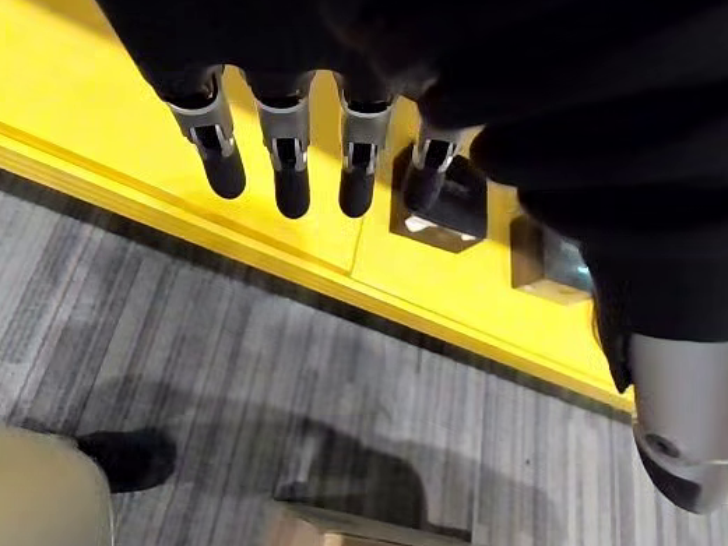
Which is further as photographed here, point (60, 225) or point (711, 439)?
point (60, 225)

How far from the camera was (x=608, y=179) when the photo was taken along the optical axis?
64 mm

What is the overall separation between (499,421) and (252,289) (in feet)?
1.614

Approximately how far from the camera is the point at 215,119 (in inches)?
5.36

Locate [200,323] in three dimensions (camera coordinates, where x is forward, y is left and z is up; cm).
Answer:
(59.0, 22.5, -7.0)

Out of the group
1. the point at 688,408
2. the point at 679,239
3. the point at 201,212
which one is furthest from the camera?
the point at 201,212

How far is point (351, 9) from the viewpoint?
0.066 metres

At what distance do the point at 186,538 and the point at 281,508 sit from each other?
116mm

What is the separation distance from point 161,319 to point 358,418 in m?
0.314

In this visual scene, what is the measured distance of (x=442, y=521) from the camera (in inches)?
25.87

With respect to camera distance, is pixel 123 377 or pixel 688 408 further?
pixel 123 377

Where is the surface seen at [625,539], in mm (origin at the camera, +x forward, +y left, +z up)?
(806, -503, -514)

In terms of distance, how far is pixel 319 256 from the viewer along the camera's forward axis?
0.427m

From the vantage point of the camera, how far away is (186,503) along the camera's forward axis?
0.534 meters

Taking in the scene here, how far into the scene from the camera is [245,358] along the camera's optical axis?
0.602 metres

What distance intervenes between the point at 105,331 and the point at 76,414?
0.326 ft

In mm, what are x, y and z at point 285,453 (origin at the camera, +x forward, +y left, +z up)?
(591, 108, -250)

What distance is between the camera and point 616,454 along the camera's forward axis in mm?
861

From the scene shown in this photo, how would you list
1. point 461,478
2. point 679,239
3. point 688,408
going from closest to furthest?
point 679,239 < point 688,408 < point 461,478

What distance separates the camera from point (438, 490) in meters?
0.667

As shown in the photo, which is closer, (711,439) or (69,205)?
(711,439)

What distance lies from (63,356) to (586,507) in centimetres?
89.0

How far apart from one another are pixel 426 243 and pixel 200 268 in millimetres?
330
